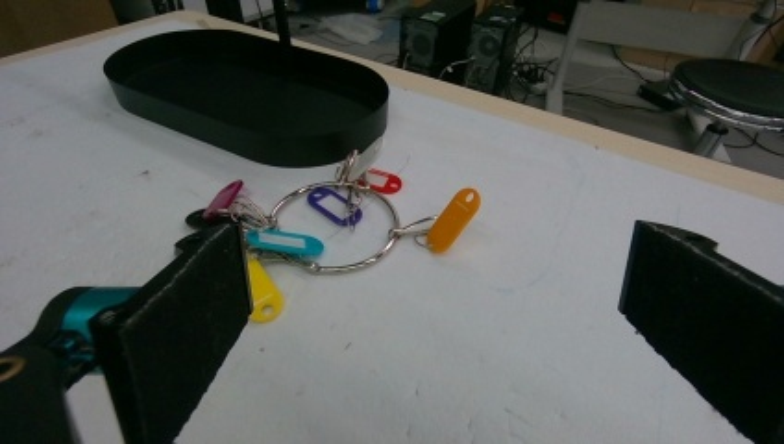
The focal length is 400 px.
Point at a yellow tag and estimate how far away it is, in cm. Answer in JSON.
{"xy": [265, 293], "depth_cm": 22.7}
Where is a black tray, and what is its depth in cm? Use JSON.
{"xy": [283, 104], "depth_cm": 39.8}
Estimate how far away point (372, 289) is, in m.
0.240
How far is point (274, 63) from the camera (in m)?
0.447
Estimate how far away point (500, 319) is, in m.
0.229
